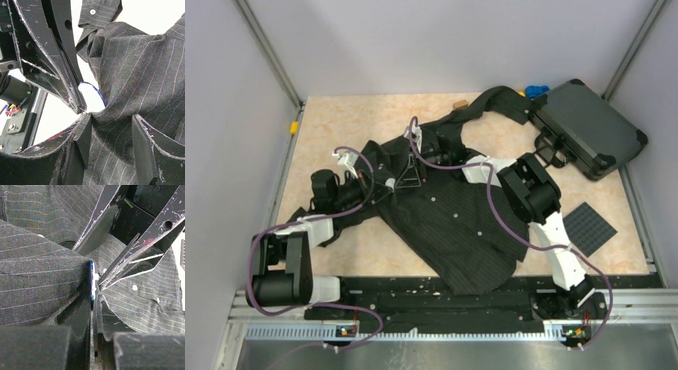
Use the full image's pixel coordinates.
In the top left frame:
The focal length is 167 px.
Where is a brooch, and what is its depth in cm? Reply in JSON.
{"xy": [91, 93], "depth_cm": 14.2}
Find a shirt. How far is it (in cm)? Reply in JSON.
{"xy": [182, 57], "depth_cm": 18.1}
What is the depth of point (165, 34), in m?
0.202
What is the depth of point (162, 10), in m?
0.294
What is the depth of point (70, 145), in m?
0.082
